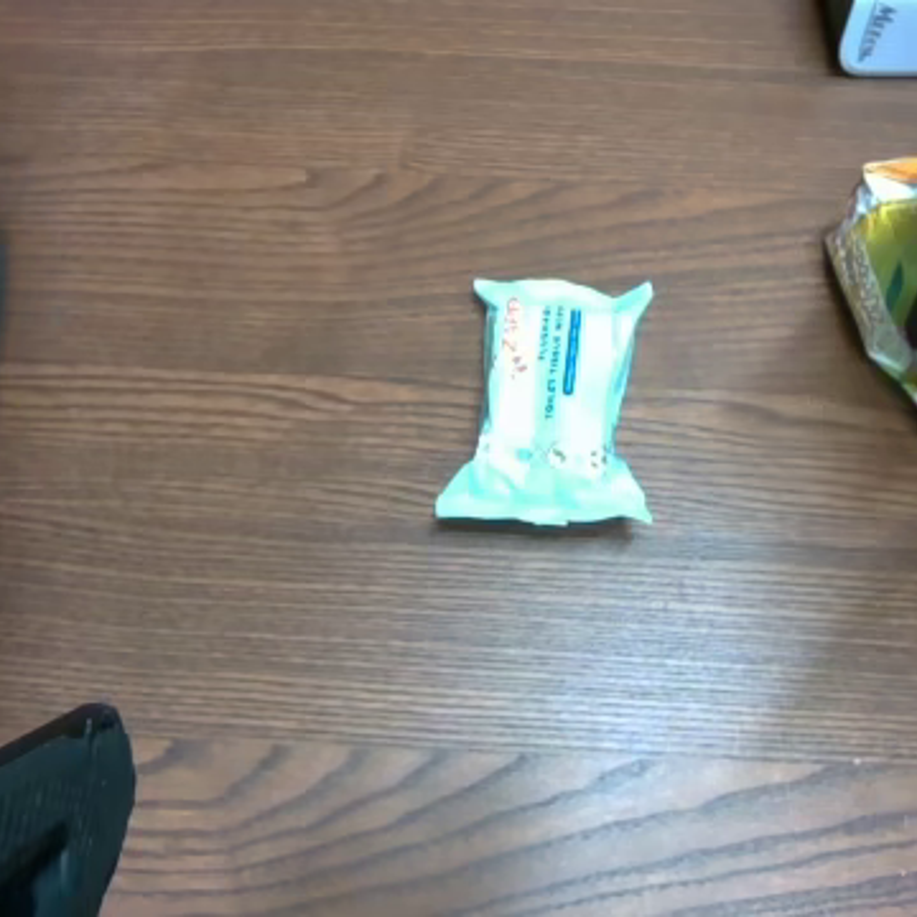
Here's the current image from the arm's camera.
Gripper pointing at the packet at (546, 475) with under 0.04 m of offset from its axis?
No.

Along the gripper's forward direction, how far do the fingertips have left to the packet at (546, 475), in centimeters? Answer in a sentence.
Looking down the gripper's axis, the fingertips are behind the packet at (546, 475) by 23.2 cm.

